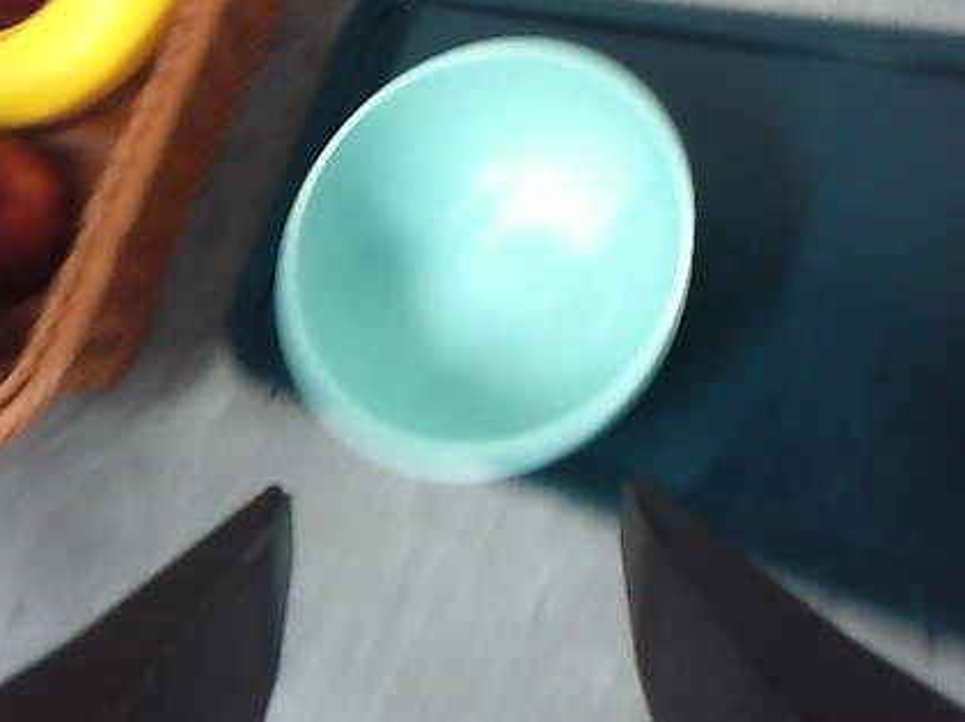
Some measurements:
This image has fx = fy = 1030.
<question>In this photo, is the banana near x=33, y=72 on the right or the left side of the gripper?</question>
<answer>left</answer>
<question>Assuming the gripper stays put, which way should the black tray near x=879, y=399 be moved to align with it? Answer left or right.</question>
<answer>left</answer>
<question>To get to the black tray near x=879, y=399 in this view, which way must the teal bowl near x=482, y=278 slide, left or right?</question>
<answer>right</answer>
